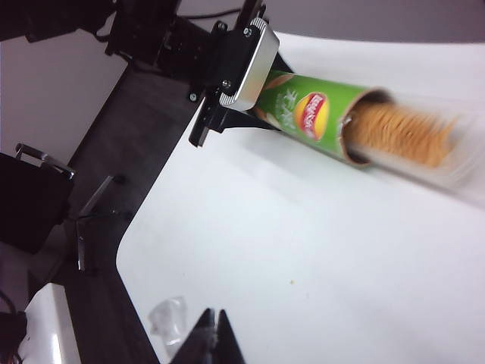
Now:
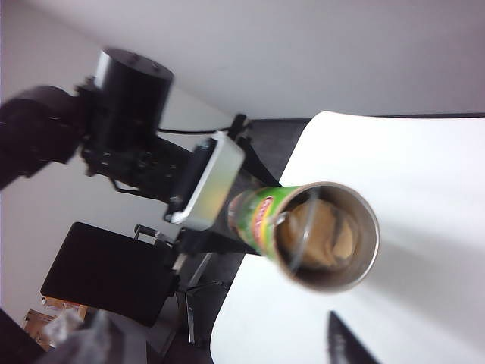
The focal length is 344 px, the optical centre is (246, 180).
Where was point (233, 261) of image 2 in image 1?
[133, 191]
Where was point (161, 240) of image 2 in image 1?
[49, 164]
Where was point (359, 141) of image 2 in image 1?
[294, 62]
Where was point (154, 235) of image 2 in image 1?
[40, 157]
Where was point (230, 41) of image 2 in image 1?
out of view
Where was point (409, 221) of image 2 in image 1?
hidden
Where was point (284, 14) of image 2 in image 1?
out of view
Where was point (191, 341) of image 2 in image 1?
[81, 269]
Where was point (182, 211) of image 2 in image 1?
moved
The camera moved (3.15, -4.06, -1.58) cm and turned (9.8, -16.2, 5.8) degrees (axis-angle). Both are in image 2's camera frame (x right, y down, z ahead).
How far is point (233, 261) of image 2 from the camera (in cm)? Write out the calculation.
Same point in image 1: (133, 191)
Lens distortion: small
Without the rotation = (133, 191) rotated by (-9.8, 16.2, -5.8) degrees = (237, 255)
Shift in y = 255 - 261 = -6 px, too small to triangulate
Estimated depth ≈ 237.3 cm
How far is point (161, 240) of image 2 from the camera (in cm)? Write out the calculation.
Same point in image 1: (49, 164)
Lens distortion: small
Without the rotation = (49, 164) rotated by (-9.8, 16.2, -5.8) degrees = (164, 235)
Shift in y = 235 - 240 = -5 px, too small to triangulate
Estimated depth ≈ 251.4 cm
